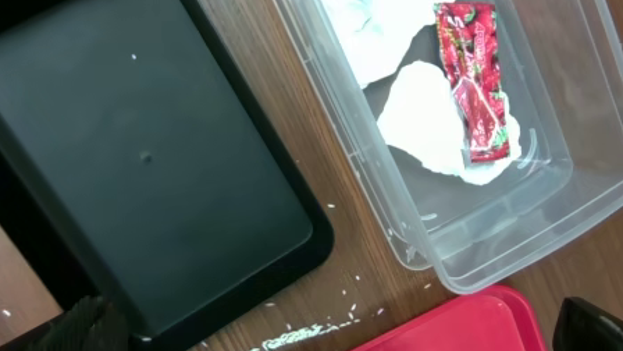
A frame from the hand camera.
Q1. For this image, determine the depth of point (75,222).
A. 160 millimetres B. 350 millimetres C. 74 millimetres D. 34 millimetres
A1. B

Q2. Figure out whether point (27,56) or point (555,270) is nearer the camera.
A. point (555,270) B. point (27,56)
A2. B

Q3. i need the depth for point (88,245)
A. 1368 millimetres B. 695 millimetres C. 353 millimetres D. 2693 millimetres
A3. C

